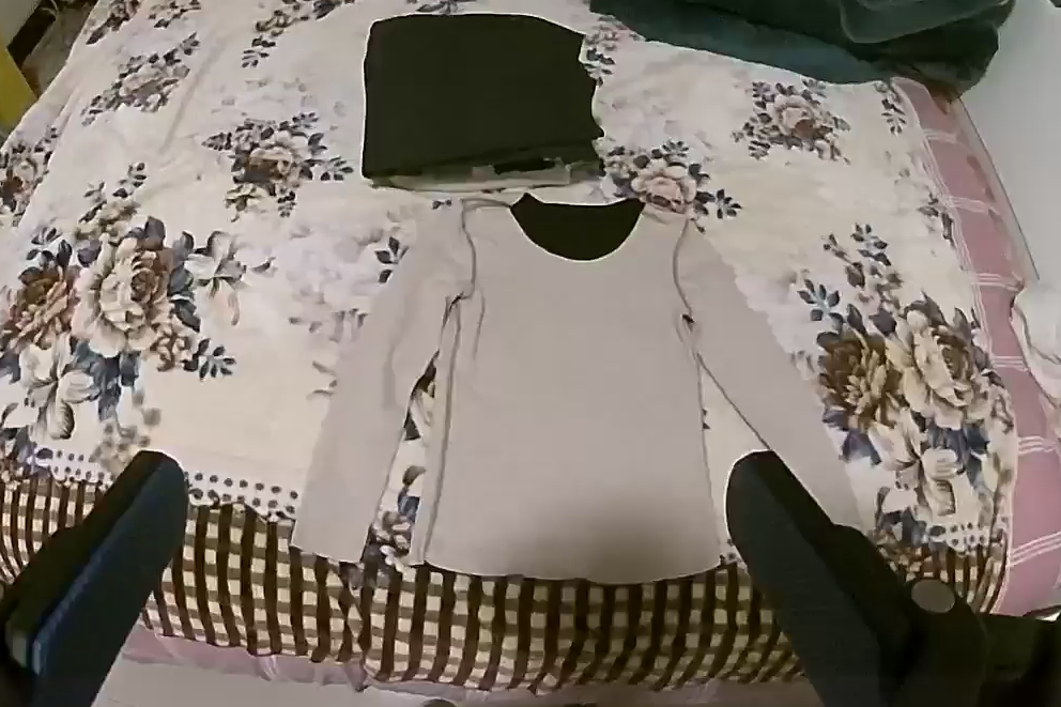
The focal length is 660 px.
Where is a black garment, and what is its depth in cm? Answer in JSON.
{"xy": [463, 95], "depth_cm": 84.2}
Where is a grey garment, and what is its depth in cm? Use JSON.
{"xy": [570, 414], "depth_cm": 71.4}
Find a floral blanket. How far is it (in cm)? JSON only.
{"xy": [179, 245], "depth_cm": 87.3}
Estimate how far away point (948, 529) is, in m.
0.597
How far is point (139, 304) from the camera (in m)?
0.822
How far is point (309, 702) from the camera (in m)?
1.054
